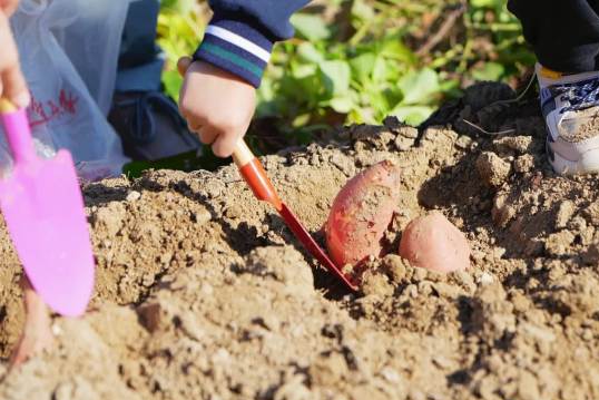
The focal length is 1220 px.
Tell me the distance from the viewpoint to the red sweet potato at x=363, y=214. I need it in meters. Leave out the unit. -> 1.033
What's the range from the camera to the garden trowel at x=287, y=215? I need it in meters. Leave out the unit. -> 1.040
How far does the striped sleeve cuff lie from the point of view of this shot? I need it in meters. Leave out the unit. -> 0.976
